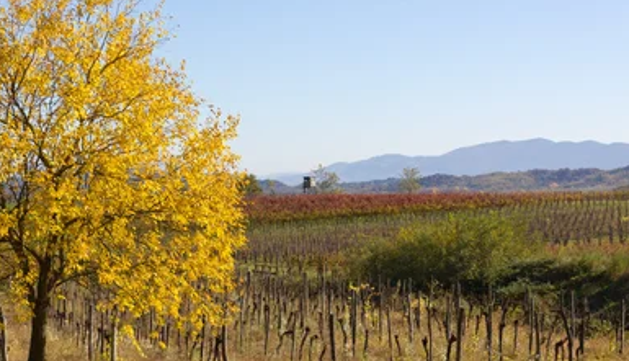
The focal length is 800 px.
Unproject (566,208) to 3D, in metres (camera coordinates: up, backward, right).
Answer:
(-2.27, -65.82, 20.25)

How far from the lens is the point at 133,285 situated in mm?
15432

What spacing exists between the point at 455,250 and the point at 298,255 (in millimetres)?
14087

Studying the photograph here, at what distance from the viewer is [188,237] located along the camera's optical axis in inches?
637

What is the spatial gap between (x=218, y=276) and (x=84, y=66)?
4.92 metres

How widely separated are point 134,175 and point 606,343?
1301 centimetres

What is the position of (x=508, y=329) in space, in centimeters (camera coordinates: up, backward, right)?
(-448, -2434, 585)

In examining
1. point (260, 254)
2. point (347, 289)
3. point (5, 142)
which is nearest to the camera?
point (5, 142)

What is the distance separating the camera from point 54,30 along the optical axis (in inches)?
607

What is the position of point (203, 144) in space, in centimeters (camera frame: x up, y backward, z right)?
(73, -1625, -226)

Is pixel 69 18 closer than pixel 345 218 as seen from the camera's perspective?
Yes

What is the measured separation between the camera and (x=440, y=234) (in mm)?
34731

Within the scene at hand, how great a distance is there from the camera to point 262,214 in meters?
70.6

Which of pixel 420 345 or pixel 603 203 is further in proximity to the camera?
pixel 603 203

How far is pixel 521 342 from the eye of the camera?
22.2 meters

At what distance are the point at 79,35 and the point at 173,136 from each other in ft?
8.90

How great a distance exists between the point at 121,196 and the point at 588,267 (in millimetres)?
22573

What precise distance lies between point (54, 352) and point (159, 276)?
7.49 meters

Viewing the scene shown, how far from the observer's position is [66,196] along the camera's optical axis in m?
14.1

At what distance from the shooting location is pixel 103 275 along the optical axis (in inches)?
591

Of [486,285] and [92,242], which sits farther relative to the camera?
[486,285]

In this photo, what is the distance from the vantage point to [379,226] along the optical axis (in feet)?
193

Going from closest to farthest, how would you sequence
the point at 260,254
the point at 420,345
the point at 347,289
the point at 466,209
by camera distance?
the point at 420,345, the point at 347,289, the point at 260,254, the point at 466,209
